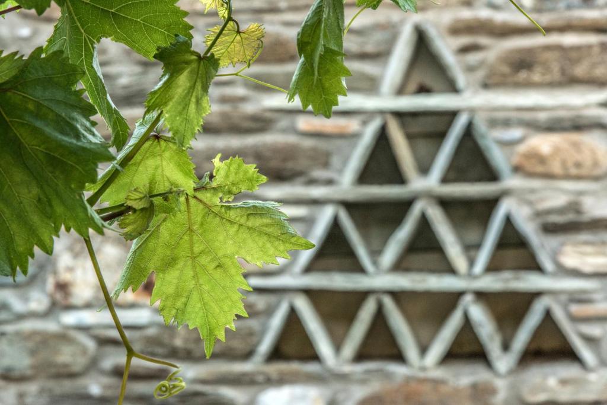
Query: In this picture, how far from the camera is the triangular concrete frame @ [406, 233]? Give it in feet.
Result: 9.1
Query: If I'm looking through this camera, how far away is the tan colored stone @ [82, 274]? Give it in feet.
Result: 9.3
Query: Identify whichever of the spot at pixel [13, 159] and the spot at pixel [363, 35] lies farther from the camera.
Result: spot at pixel [363, 35]
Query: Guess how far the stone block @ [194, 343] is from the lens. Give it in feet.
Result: 9.1
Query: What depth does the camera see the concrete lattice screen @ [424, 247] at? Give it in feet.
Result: 9.3
